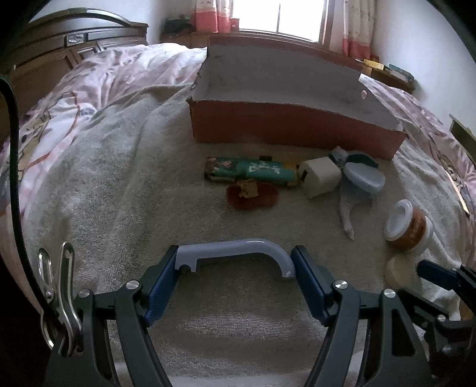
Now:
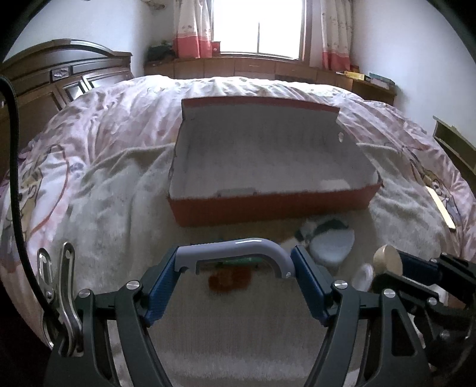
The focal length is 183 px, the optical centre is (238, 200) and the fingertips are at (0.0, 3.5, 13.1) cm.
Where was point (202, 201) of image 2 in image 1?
[227, 104]
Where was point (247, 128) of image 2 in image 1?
[272, 72]
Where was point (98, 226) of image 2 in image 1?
[102, 145]
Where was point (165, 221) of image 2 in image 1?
[180, 139]
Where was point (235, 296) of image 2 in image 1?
[256, 220]
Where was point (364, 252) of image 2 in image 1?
[393, 199]
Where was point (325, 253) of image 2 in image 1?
[362, 177]
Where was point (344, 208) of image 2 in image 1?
[371, 152]
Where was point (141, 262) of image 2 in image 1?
[144, 172]
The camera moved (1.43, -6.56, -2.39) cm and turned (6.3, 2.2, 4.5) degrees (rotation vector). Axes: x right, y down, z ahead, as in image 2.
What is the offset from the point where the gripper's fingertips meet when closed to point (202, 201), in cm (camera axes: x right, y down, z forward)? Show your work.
Same point in image 1: (227, 104)
Lens distortion: too large to triangulate
Depth by eye ≈ 17.3 cm
Right of the camera = (x - centre x) × depth / focal length = (202 - 238) × 17.3 / 183 = -3.4 cm
Down from the camera = (y - centre y) × depth / focal length = (201 - 200) × 17.3 / 183 = 0.1 cm
Offset = (right, down, depth) - fingertips = (-3.4, 0.1, 17.3) - (0.0, 3.5, 13.1) = (-3.4, -3.4, 4.2) cm
Between the fingers? no
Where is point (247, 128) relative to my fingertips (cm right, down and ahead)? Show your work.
Same point in image 1: (272, 72)
Lens distortion: too large to triangulate
Depth by eye ≈ 29.5 cm
Right of the camera ≈ 1.6 cm
Down from the camera ≈ -12.3 cm
Offset = (right, down, depth) - fingertips = (1.6, -12.3, 29.5) - (0.0, 3.5, 13.1) = (1.6, -15.8, 16.4) cm
Between the fingers? no
